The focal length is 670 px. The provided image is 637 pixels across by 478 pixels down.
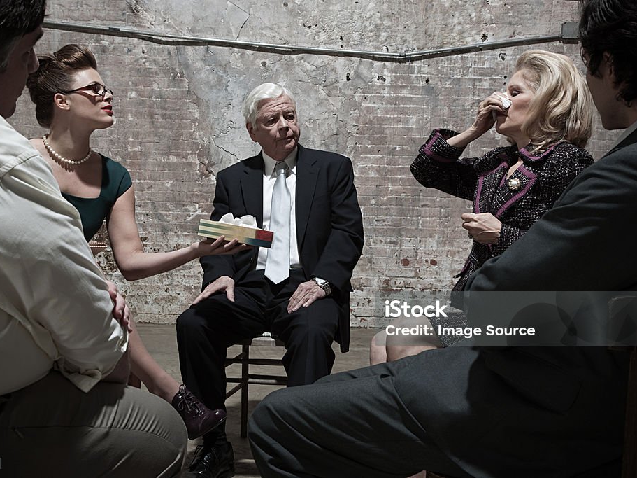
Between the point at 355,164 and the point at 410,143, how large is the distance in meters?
0.51

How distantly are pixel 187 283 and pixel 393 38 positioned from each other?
283 centimetres

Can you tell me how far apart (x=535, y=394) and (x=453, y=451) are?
0.73ft

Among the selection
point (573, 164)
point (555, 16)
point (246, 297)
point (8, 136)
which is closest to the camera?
point (8, 136)

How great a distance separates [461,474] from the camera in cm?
155

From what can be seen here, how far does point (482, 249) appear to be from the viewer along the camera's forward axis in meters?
2.81

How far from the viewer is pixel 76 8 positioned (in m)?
5.70

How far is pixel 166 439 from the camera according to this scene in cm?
154

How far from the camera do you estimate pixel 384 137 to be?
590cm

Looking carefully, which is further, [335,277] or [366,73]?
[366,73]

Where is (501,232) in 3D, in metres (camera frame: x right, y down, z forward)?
(0.72, -0.03, 2.64)

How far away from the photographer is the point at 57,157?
2804mm

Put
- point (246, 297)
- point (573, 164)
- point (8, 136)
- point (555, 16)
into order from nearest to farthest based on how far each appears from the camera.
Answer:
point (8, 136)
point (573, 164)
point (246, 297)
point (555, 16)

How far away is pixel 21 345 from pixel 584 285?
1157 mm

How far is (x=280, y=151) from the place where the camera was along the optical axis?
11.2 feet

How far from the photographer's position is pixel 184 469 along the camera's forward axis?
2.86 meters

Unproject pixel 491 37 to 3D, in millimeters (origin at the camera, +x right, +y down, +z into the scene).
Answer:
(1504, -1754, 5872)

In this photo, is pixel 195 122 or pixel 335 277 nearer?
pixel 335 277

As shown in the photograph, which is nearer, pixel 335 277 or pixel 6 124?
pixel 6 124

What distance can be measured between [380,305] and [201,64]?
104 inches

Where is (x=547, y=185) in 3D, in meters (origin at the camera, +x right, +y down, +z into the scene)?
(0.90, -0.21, 2.66)

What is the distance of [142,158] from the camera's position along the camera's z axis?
5.84 m

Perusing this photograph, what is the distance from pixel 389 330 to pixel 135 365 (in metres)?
1.05
